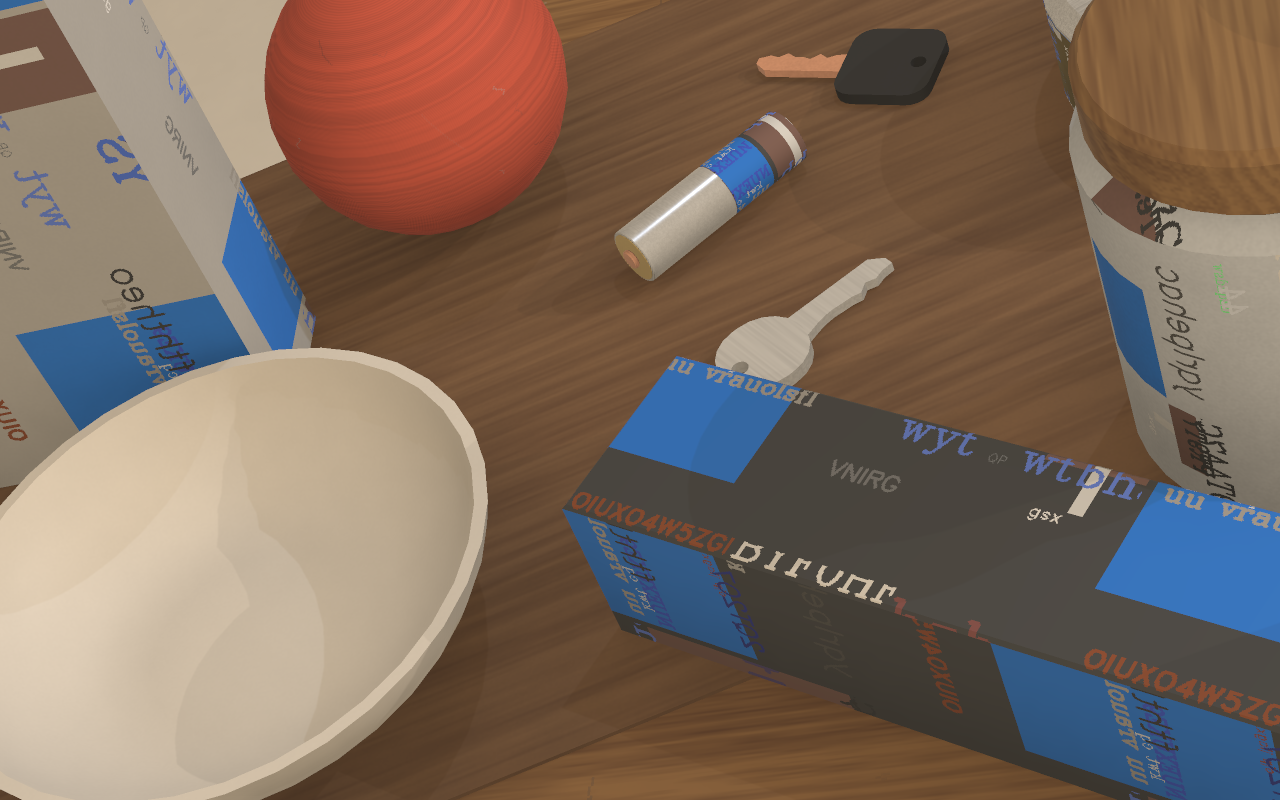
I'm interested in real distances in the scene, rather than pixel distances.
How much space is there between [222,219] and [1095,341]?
0.199m

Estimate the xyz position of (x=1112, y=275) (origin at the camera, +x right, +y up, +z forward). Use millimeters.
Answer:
(88, 23, 468)

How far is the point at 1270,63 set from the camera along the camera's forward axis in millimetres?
436

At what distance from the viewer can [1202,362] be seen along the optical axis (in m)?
0.461

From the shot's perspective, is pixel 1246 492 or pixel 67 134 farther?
pixel 67 134

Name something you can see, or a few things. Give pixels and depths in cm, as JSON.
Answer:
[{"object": "ball", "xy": [416, 105], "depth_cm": 58.1}]

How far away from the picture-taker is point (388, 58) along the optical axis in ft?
1.902

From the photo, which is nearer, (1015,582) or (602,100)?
(1015,582)

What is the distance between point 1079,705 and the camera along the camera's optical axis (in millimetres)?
441

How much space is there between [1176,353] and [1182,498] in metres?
0.029

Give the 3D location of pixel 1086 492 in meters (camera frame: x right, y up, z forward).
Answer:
(0.081, -0.017, 0.458)

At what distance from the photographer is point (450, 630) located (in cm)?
50.4

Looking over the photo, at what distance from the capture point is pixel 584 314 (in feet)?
1.956

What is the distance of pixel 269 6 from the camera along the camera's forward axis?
2.468 m

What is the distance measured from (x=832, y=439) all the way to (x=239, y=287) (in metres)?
0.163

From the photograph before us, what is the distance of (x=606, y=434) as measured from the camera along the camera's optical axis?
56.6 centimetres

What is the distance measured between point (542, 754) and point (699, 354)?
111 mm
